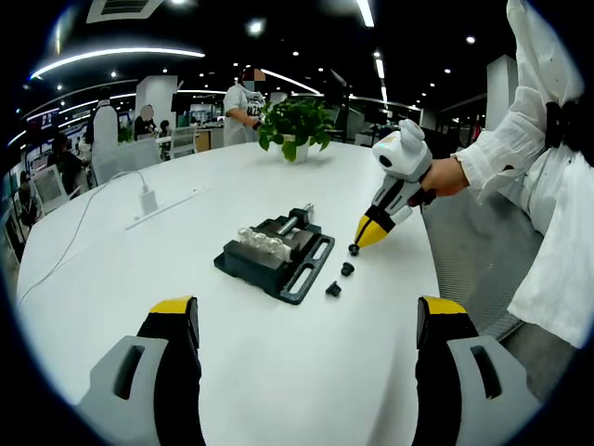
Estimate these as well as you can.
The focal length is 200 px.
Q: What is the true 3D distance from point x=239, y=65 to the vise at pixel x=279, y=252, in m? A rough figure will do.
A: 5.85 m
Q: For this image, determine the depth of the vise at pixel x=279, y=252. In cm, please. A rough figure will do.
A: 23 cm
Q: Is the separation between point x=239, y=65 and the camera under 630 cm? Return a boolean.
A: true
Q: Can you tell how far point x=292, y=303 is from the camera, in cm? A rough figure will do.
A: 21 cm
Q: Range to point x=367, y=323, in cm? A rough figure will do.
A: 19 cm
